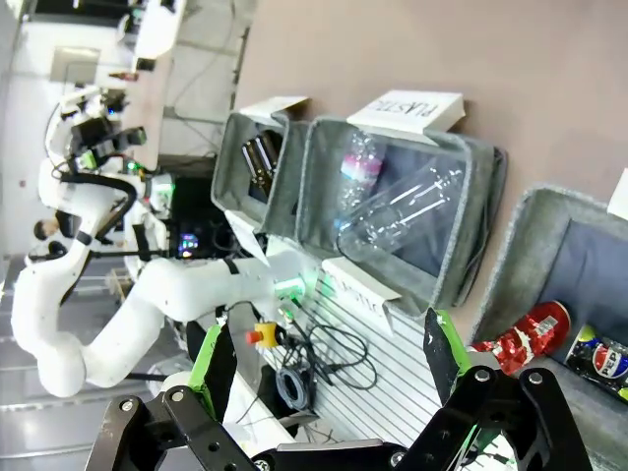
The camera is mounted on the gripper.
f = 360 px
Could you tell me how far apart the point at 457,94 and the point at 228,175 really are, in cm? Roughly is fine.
~58 centimetres
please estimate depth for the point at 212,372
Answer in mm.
~116 millimetres
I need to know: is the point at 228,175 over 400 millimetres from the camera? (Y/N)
Y
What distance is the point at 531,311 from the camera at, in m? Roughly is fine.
~0.35 metres
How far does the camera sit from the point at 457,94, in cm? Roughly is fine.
~41 centimetres
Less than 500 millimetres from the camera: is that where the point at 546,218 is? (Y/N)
Y
